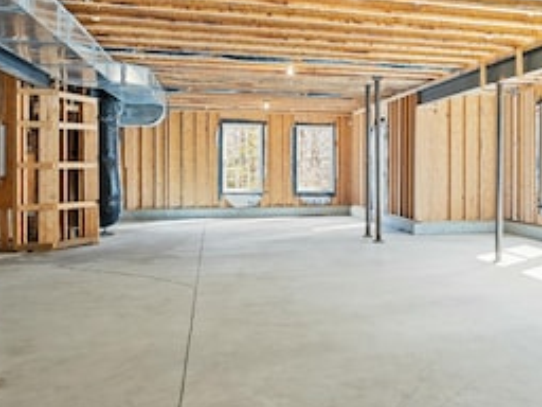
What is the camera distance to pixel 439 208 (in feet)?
32.5

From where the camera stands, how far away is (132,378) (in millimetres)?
3439

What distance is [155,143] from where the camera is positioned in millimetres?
13419

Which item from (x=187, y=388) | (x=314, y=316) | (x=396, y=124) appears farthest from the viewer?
(x=396, y=124)

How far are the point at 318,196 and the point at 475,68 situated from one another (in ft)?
22.1

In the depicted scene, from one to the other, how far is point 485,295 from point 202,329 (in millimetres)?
2296

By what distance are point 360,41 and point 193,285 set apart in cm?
294

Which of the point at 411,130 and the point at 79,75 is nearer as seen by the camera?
the point at 79,75

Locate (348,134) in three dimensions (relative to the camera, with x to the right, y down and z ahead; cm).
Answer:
(180, -157, 1378)

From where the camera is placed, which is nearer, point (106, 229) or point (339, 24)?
point (339, 24)

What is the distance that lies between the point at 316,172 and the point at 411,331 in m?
10.0

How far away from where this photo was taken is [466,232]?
32.3 ft

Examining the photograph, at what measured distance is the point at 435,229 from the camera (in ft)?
32.0

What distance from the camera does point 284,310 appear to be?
4.74 metres

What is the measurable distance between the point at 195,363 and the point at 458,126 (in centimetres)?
752

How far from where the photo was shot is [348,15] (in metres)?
5.41

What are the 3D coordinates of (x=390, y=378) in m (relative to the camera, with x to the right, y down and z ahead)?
(0.62, 0.89, 3.13)

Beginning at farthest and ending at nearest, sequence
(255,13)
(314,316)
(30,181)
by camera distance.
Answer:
(30,181)
(255,13)
(314,316)

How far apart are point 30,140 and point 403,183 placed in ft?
18.6

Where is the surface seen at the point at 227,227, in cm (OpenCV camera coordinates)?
(-67, 41, 1143)

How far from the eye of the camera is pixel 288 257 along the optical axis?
7441 millimetres

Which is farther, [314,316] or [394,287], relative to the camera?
[394,287]

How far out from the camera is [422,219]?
9.83 m
